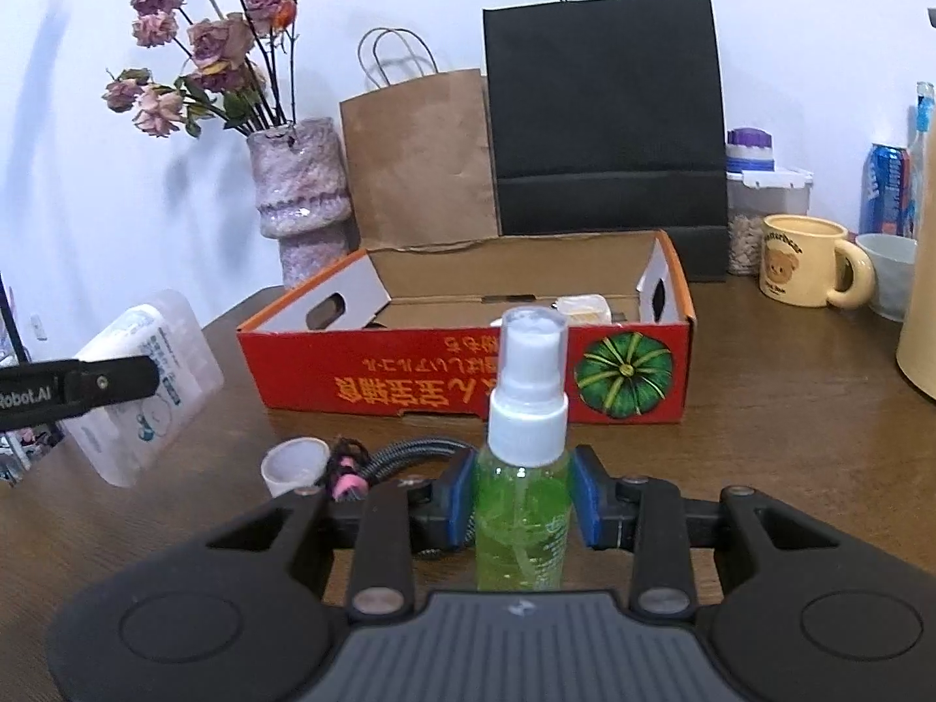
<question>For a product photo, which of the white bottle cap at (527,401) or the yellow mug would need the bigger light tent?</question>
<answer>the yellow mug</answer>
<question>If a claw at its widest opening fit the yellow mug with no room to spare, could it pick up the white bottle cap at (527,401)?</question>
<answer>yes</answer>
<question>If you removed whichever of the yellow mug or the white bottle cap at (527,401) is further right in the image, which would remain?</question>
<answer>the white bottle cap</answer>
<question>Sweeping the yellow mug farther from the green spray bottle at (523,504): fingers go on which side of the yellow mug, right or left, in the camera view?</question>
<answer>left</answer>
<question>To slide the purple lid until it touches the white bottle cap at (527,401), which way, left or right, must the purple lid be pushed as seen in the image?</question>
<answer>left</answer>
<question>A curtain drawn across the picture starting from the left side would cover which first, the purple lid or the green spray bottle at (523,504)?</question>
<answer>the green spray bottle</answer>
